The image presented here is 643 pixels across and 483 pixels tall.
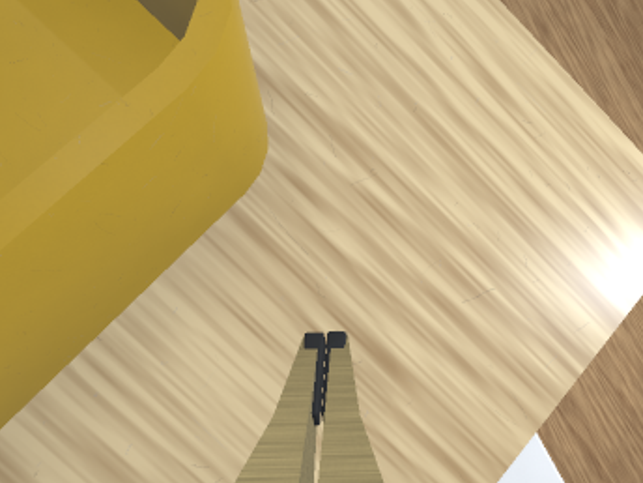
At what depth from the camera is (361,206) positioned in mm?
164

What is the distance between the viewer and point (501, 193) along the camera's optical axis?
0.548 feet

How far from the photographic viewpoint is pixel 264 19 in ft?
0.584

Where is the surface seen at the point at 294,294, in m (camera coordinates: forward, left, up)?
(0.156, 0.010, -0.024)

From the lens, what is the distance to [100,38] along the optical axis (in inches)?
6.70

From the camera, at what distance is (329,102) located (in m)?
0.172

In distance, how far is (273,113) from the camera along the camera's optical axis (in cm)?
17.0

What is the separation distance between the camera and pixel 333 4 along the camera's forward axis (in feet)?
0.592

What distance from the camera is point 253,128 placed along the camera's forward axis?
0.136 m

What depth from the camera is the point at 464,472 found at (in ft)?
0.472

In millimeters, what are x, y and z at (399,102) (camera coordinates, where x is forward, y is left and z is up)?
(173, -38, 64)

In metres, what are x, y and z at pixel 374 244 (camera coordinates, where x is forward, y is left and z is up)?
(0.161, -0.026, -0.002)

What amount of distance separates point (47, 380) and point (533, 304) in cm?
20.4
